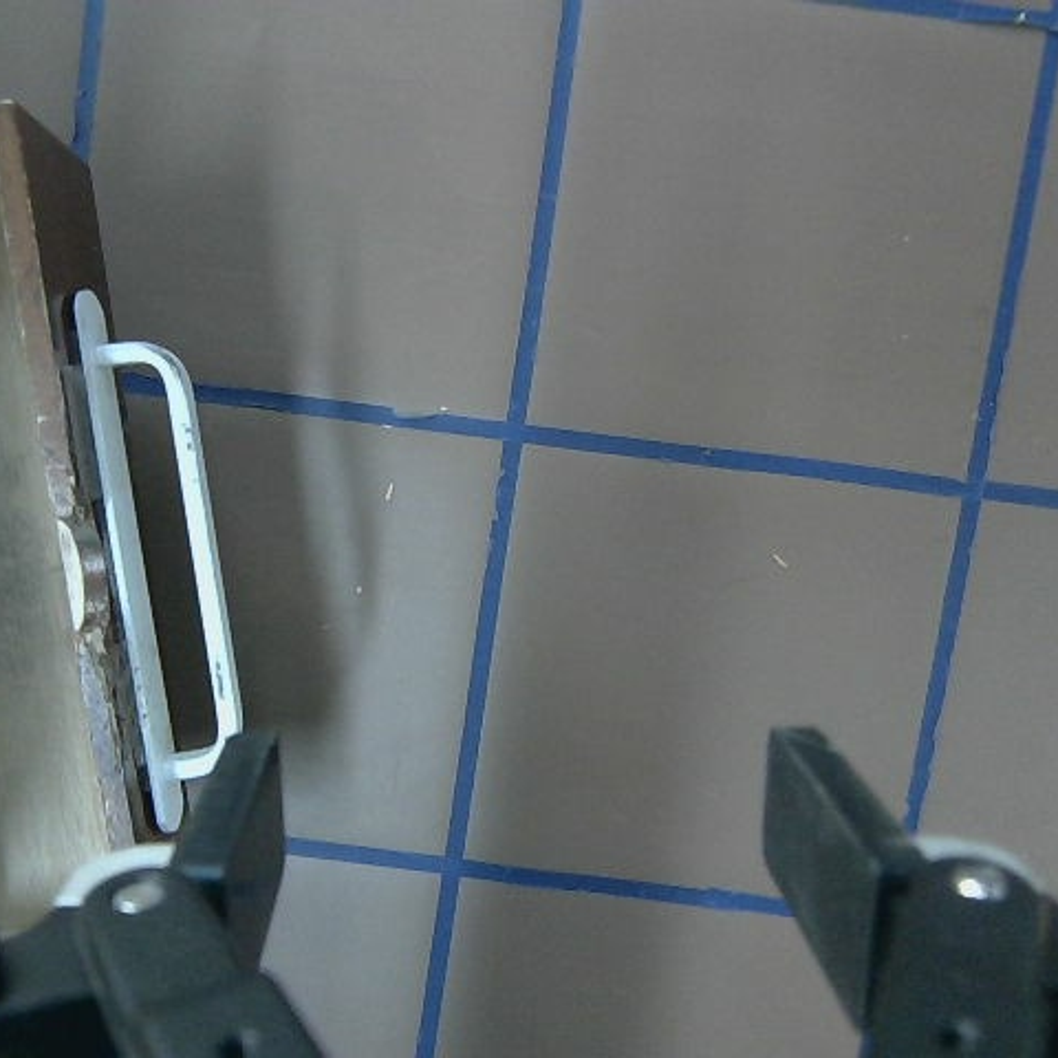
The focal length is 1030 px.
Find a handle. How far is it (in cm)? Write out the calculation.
Location: (102, 353)
Endpoints: (132, 342), (198, 778)
Apparent size = √((198 − 132)² + (778 − 342)²) = 441 px
Real size ≈ 16.7 cm
Distance from the camera = focal length × real size / apparent size = 1030 × 16.7 / 441 = 39.0 cm
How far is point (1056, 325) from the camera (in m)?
0.517
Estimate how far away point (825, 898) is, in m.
0.122
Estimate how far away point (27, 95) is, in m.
0.514
